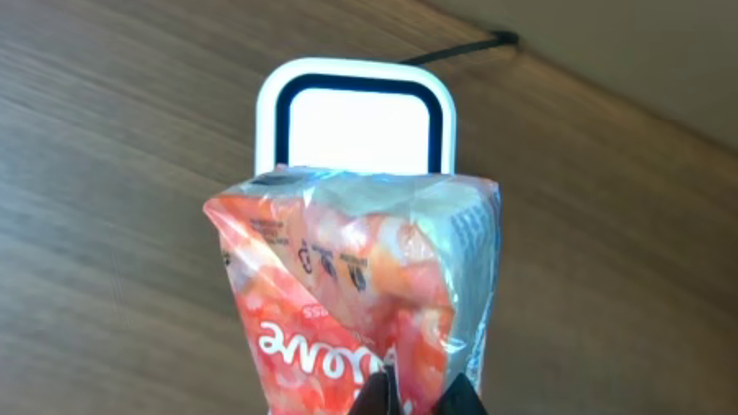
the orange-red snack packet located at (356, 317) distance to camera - 89 millimeters
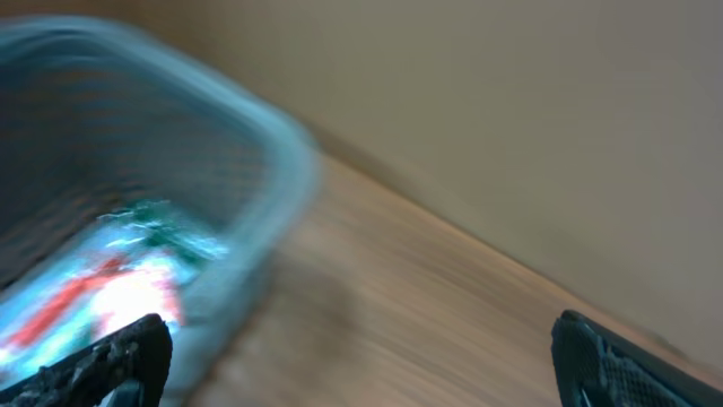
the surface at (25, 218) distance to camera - 392 millimeters
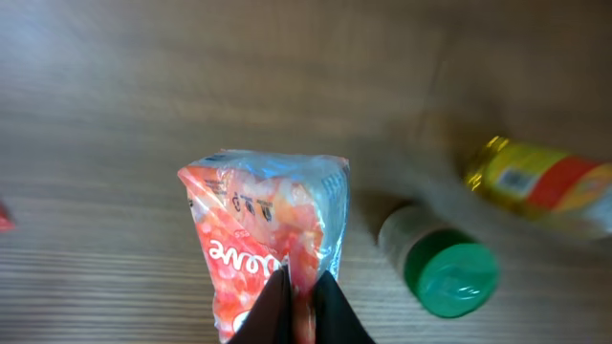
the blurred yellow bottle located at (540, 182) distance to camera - 229 millimeters
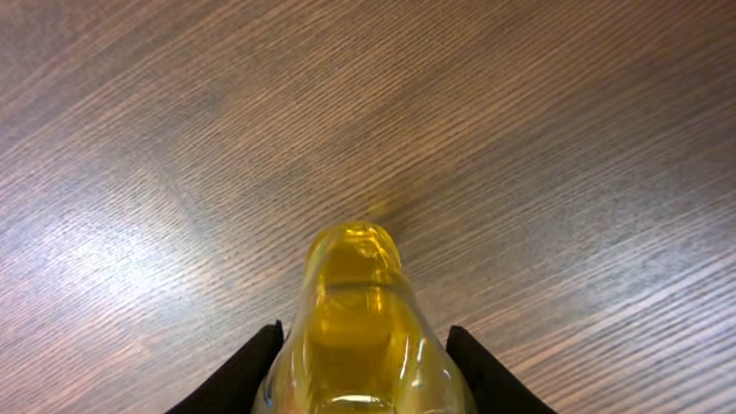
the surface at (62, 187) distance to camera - 222 millimeters
